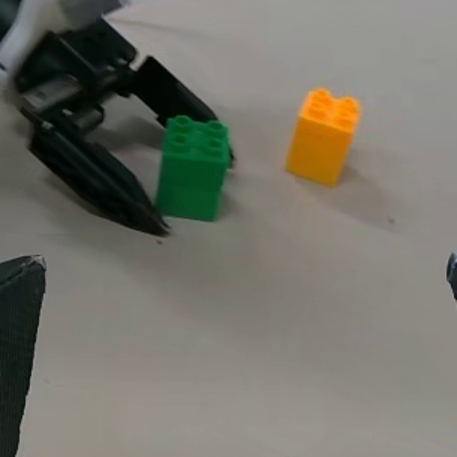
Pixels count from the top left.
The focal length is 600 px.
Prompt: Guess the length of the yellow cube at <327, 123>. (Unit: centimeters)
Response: 4

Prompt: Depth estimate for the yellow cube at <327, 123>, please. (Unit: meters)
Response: 0.30

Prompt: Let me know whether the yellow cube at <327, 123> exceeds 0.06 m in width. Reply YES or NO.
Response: NO.

